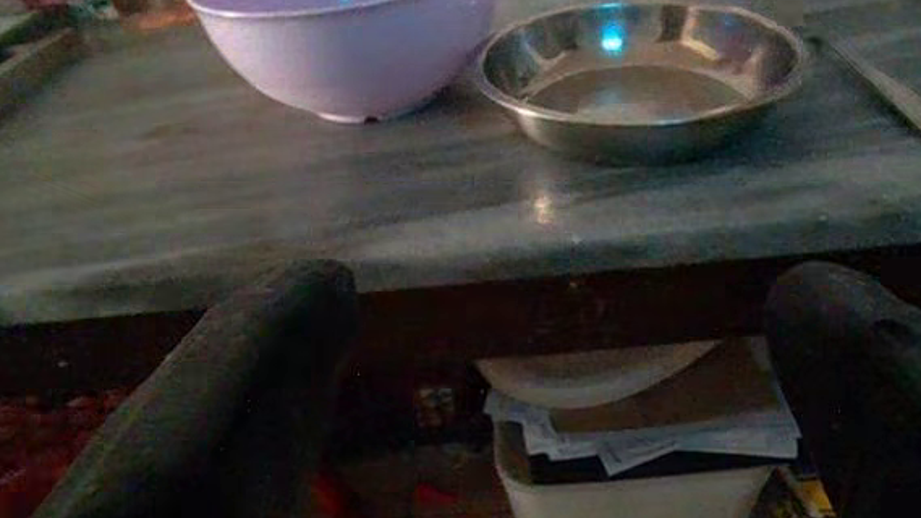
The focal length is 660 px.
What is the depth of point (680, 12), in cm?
32.6
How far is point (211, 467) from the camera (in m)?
0.06
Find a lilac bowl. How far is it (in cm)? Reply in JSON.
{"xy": [347, 28], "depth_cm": 25.9}
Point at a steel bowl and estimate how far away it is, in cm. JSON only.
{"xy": [641, 81], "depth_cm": 32.2}
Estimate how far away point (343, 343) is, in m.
0.10
